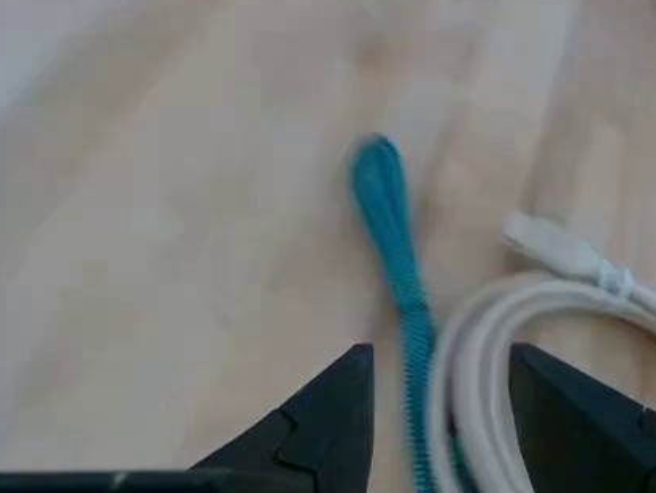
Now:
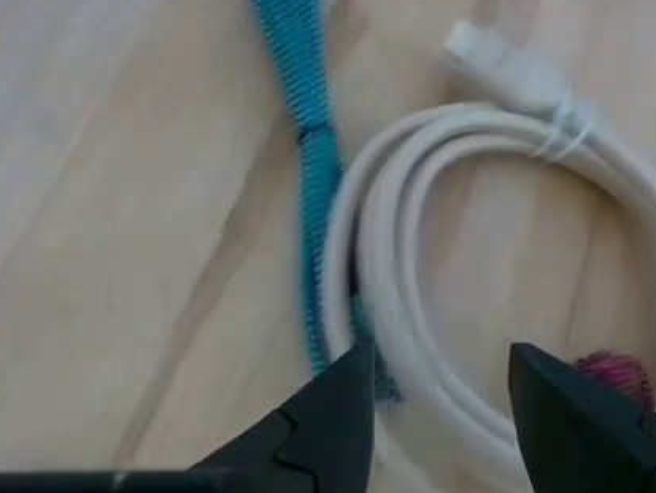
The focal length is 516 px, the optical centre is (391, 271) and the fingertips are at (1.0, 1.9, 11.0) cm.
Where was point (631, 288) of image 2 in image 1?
out of view
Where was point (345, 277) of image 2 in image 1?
[445, 422]
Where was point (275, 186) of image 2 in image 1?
[383, 357]
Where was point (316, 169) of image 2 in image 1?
[413, 340]
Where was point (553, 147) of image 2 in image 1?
[604, 303]
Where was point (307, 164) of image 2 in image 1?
[406, 336]
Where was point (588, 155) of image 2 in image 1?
[631, 306]
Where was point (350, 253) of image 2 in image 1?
[447, 403]
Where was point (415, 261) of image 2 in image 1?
[499, 400]
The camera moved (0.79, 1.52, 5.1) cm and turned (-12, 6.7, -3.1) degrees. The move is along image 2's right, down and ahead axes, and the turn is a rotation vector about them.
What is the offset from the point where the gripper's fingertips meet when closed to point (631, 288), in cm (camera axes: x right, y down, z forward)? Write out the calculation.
Match in image 1: out of view, so can't triangulate
Estimated depth ≈ 19.3 cm
Right of the camera = (x − centre x) × depth ÷ focal length = (631 − 391) × 19.3 ÷ 516 = 9.0 cm
Down from the camera = (y − centre y) × depth ÷ focal length = (288 − 271) × 19.3 ÷ 516 = 0.6 cm
Offset = (right, down, depth) − fingertips = (9.0, 0.6, 19.3) − (1.0, 1.9, 11.0) = (8.0, -1.3, 8.3) cm
Between the fingers? no
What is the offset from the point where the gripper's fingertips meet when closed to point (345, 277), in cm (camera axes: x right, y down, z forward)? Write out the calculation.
Match in image 1: (445, 422)
Lens distortion: small
Without the rotation = (445, 422) rotated by (12, -6.7, 3.1) degrees = (378, 310)
Disparity in x = 378 − 345 = 33 px
Pixels from centre = 378 − 391 = -13 px
Depth = (focal length × move right − pixels from centre × move ahead) ÷ disparity = (516 × 0.79 − (-13) × 5.1) ÷ 33 = (407.64 − (-66.3)) ÷ 33 = 473.94 ÷ 33 = 14.4 cm
Right of the camera = (x − centre x) × depth ÷ focal length = (345 − 391) × 14.4 ÷ 516 = -1.3 cm
Down from the camera = (y − centre y) × depth ÷ focal length = (277 − 271) × 14.4 ÷ 516 = 0.2 cm
Offset = (right, down, depth) − fingertips = (-1.3, 0.2, 14.4) − (1.0, 1.9, 11.0) = (-2.3, -1.7, 3.4) cm
Between the fingers? no
